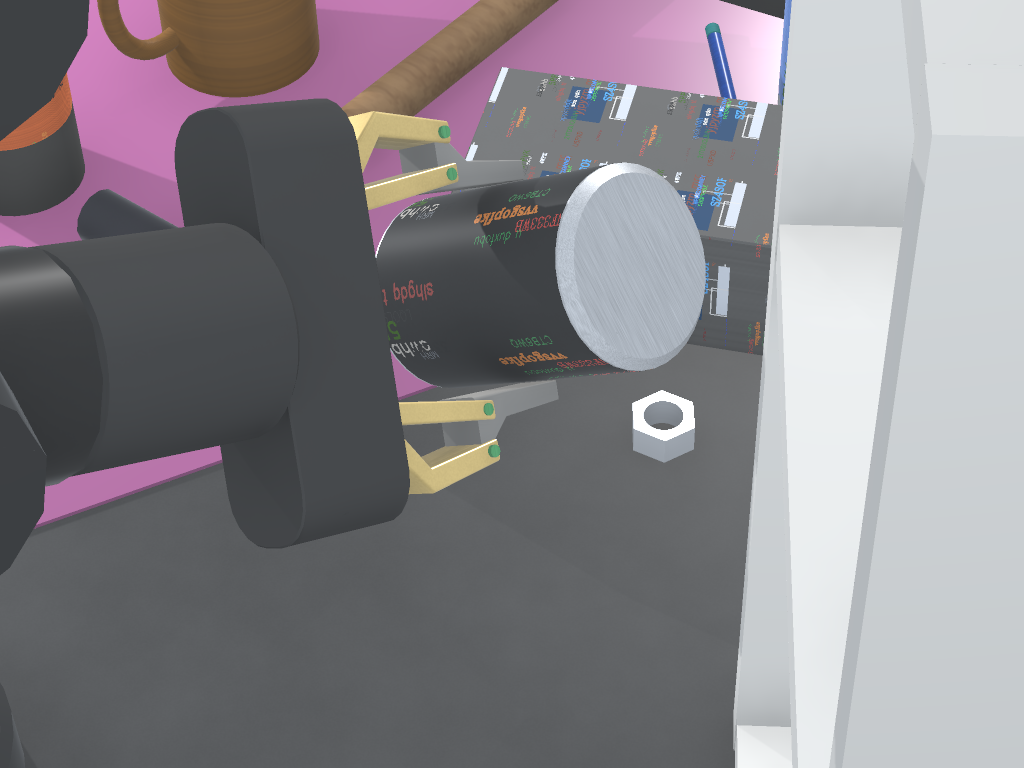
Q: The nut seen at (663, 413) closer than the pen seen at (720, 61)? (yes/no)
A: Yes
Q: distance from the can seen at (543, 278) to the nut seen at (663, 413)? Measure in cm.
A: 19.9
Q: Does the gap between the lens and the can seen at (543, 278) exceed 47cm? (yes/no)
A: Yes
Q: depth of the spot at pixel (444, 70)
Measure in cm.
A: 112.6
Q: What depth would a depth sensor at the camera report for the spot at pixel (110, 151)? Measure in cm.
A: 111.9
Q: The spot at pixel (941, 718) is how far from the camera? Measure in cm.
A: 41.7
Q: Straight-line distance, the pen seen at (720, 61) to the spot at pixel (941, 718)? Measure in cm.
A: 76.2
